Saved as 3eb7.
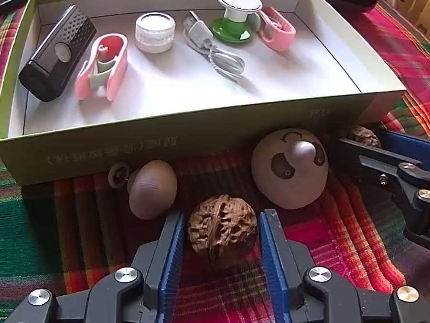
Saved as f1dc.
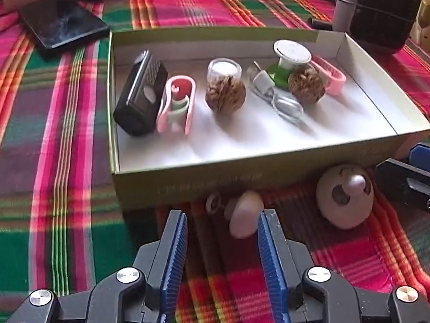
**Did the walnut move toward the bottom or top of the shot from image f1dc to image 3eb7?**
bottom

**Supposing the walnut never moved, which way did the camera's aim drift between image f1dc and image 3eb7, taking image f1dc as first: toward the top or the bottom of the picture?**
the top

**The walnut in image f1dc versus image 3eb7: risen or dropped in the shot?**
risen

